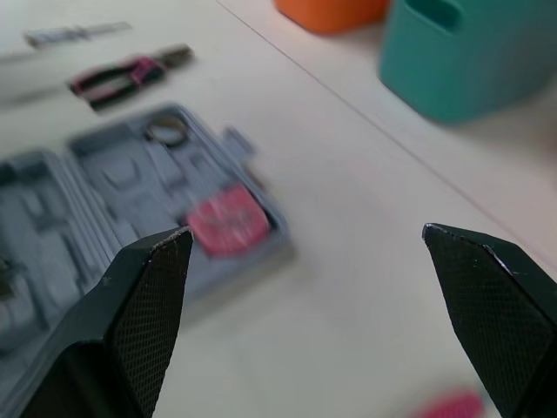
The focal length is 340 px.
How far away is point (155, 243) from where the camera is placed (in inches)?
3.08

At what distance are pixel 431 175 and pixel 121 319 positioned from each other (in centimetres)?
35.5

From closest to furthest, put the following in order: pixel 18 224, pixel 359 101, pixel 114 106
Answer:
pixel 18 224 → pixel 114 106 → pixel 359 101

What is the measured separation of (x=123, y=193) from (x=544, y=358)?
299mm

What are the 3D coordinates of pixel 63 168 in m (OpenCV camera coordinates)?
(-0.186, -0.036, 0.292)

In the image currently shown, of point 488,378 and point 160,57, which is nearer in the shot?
point 488,378

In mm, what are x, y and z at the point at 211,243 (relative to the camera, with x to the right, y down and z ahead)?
(-51, 25, 255)

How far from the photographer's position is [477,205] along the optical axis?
333mm

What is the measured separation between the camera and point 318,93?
0.435 m

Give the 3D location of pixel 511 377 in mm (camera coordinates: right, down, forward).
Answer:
(45, 32, 65)

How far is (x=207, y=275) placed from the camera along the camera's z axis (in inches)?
9.76

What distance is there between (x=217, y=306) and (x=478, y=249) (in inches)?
7.91

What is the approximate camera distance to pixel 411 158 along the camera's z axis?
37.0 centimetres

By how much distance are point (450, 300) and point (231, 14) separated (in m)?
0.600

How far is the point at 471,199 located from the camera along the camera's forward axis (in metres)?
0.337

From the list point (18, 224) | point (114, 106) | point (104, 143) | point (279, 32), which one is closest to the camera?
point (18, 224)

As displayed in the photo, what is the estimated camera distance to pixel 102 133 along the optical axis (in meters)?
0.324

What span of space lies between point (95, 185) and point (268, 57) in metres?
0.305

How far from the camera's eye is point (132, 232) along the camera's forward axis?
26.1 centimetres

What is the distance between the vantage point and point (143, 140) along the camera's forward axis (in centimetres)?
33.6

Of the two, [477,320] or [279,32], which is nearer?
[477,320]

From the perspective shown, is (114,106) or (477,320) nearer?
(477,320)

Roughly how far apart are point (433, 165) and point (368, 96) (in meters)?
0.136
